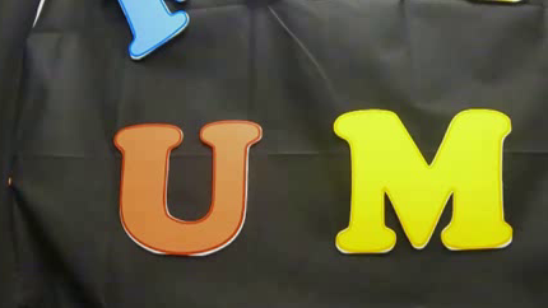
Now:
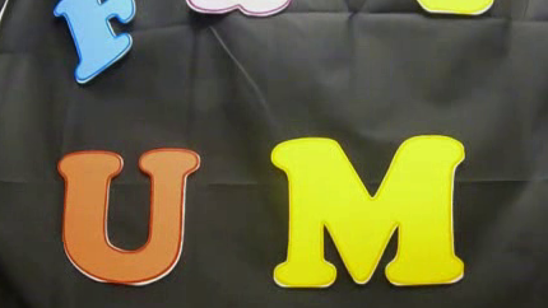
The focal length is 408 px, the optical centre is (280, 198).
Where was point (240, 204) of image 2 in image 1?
[302, 173]
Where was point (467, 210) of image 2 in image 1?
[514, 179]
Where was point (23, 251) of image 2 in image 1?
[78, 227]
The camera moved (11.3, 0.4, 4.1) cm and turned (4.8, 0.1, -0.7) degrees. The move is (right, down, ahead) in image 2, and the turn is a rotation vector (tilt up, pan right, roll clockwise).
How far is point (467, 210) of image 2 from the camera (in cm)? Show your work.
In image 1: (514, 179)
Lens distortion: too large to triangulate
Depth ≈ 65.3 cm
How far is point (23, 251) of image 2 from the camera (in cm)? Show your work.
In image 1: (78, 227)
Lens distortion: too large to triangulate
Depth ≈ 72.7 cm
